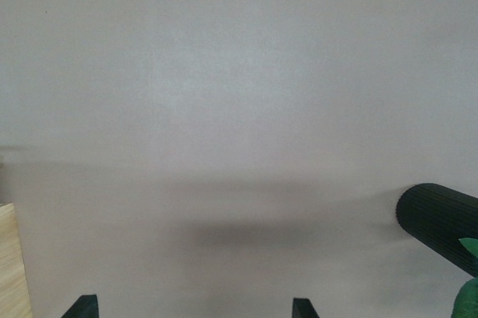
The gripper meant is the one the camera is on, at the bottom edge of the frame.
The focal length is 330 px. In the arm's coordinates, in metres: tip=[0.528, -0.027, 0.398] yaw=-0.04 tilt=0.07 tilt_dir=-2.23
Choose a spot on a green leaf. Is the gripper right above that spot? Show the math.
Green leaf: pixel (471, 303)
Going straight down, the gripper lands at: (220, 178)
Error right in the picture ≈ 0.269 m
Error up in the picture ≈ -0.098 m
Picture right, in the arm's axes = (cos(yaw), sin(yaw)) = (cos(-0.04), sin(-0.04)) = (0.999, -0.040)
Picture up, in the arm's axes = (-sin(yaw), cos(yaw)) = (0.040, 0.999)
Move = error right · picture right + error up · picture up = 0.269 · (0.999, -0.040) + (-0.098) · (0.040, 0.999) = (0.265, -0.109) m
Target = tip + move = (0.528, -0.027) + (0.265, -0.109) = (0.793, -0.136) m
Distance to move = √(0.265² + (-0.109)²) = 0.287 m
Lined up (within 0.02 m)? 0.287 ≥ 0.02, so no
